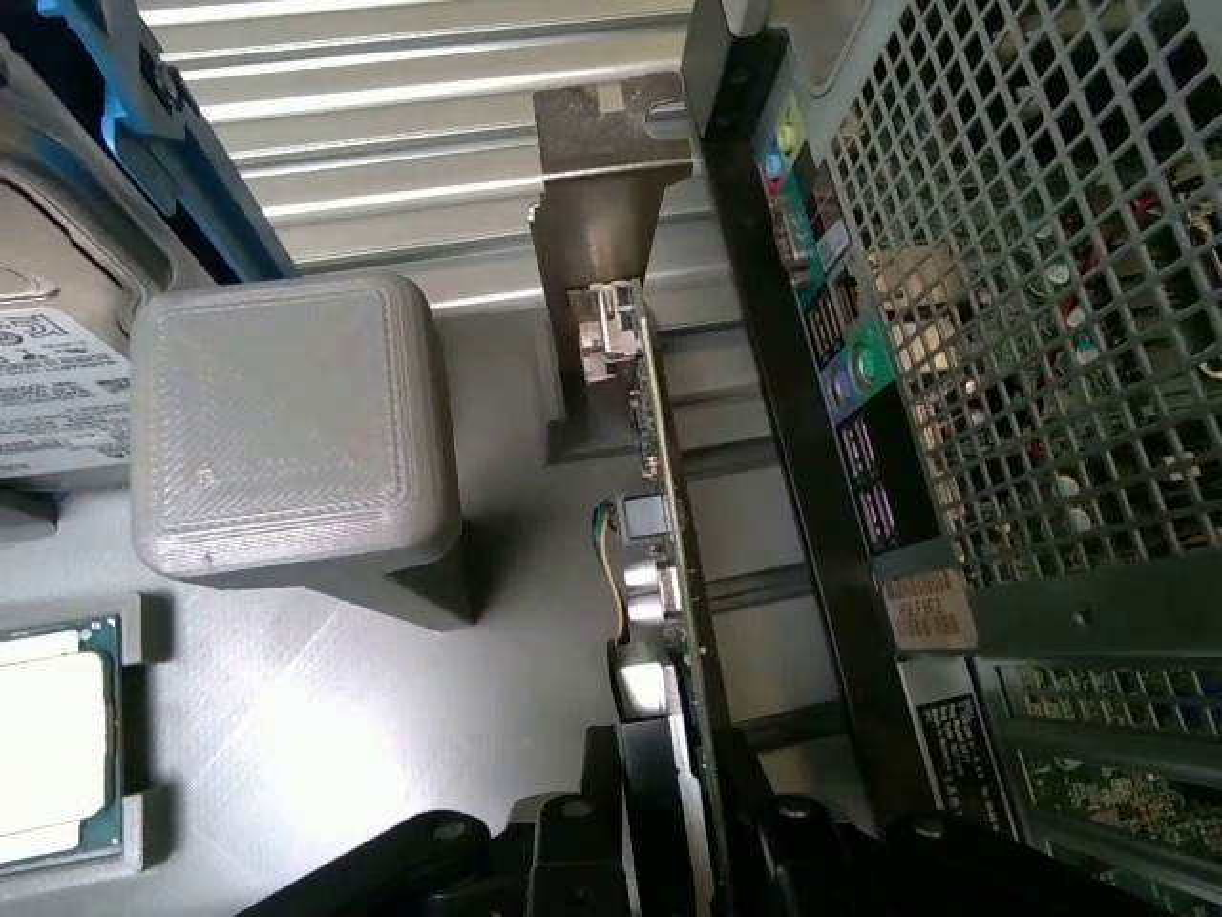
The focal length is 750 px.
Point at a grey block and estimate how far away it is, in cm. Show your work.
Position in the image: (285, 419)
Opposite edges: (130, 478), (453, 445)
Span in pixels = sqrt((453 - 130)^2 + (478 - 445)^2) = 325 px
Actual span ≈ 3.1 cm
Distance from the camera = focal length * actual span / span in pixels = 750 * 3.1 / 325 = 7.2 cm
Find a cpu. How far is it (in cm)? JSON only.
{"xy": [60, 736], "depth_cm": 17.8}
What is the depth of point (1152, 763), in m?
0.139
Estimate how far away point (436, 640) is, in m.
0.204
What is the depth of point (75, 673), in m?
0.182
